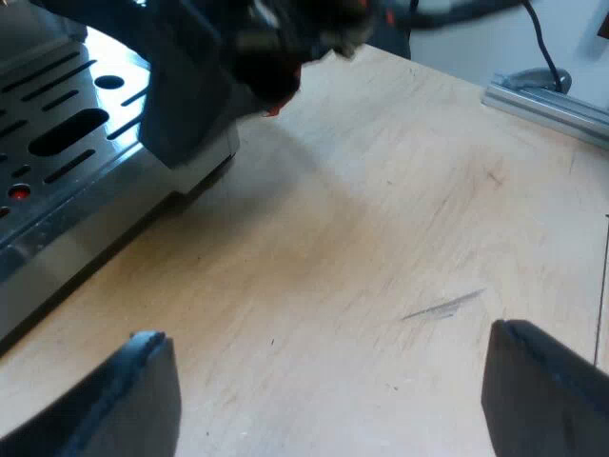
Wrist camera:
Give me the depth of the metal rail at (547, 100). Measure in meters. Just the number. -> 0.558
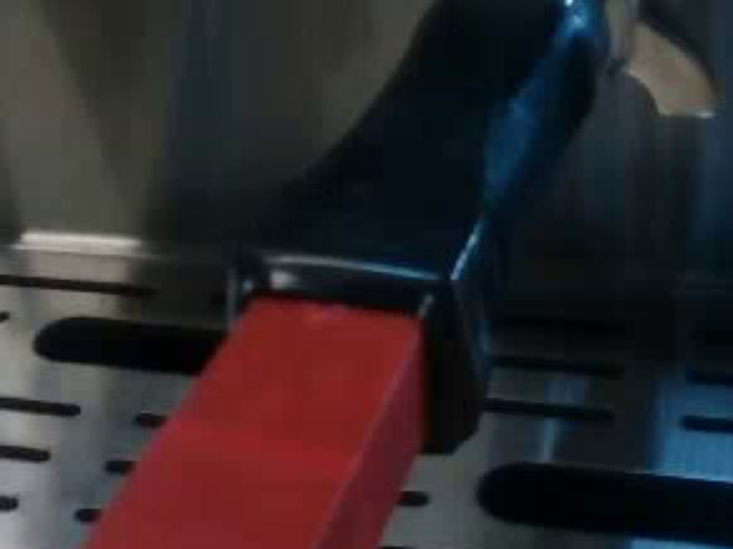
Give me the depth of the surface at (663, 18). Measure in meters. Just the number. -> 0.270
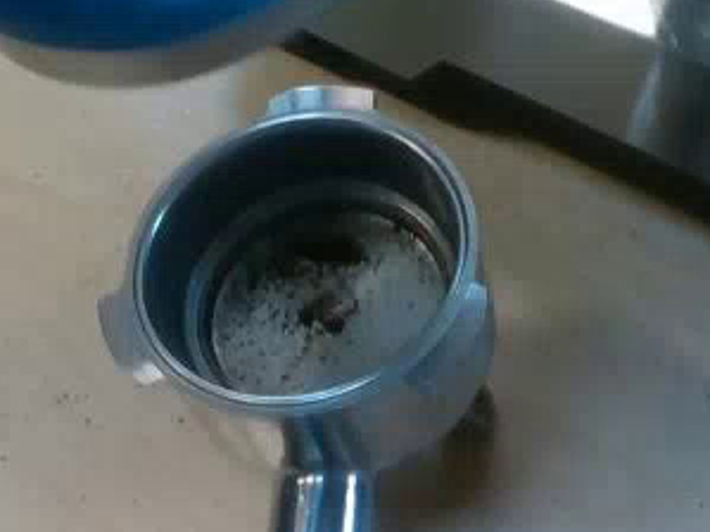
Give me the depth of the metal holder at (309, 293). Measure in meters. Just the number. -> 0.260
